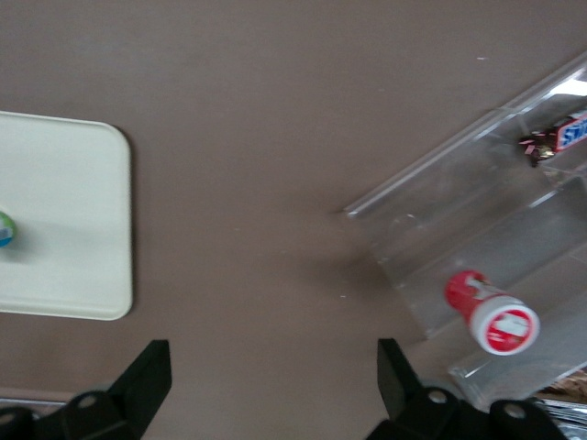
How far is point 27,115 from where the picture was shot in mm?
417

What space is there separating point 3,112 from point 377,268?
50.3 cm

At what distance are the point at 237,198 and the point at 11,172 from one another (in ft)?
0.920

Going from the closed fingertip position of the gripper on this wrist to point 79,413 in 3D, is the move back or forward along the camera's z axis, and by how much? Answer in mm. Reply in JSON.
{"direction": "back", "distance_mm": 64}

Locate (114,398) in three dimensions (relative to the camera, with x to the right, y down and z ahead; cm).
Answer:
(-5.4, 5.3, 10.4)

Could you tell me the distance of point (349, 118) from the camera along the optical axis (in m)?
0.432

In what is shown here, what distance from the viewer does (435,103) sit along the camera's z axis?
0.429 m

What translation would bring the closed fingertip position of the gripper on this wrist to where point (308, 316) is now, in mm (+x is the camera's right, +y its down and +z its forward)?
(25, 84, 349)

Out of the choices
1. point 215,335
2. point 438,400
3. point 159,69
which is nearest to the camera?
point 438,400

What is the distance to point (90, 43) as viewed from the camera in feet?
1.313

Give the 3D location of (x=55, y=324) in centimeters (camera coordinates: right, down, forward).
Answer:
(-34.3, 14.8, 49.6)

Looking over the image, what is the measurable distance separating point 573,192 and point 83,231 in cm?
64.7

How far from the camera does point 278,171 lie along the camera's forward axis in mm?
447

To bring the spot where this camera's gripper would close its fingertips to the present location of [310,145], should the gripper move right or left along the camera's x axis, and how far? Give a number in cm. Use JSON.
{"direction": "right", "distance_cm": 2.5}

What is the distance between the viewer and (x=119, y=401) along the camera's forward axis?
0.104 m

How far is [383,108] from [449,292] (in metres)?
0.232

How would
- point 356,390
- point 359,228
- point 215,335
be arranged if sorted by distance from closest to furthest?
point 359,228 < point 215,335 < point 356,390

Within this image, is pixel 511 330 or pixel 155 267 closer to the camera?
pixel 511 330

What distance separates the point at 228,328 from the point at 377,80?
386 millimetres

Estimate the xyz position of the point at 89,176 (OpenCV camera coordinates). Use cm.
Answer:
(-26.1, -5.5, 43.9)

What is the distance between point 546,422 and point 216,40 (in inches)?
17.18

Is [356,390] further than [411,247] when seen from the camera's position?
Yes

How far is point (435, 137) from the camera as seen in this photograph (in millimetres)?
440

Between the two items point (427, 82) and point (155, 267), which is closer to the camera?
point (427, 82)

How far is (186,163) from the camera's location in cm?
44.0

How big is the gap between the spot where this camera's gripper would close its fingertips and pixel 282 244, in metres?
0.319

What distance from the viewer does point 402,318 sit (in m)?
0.509
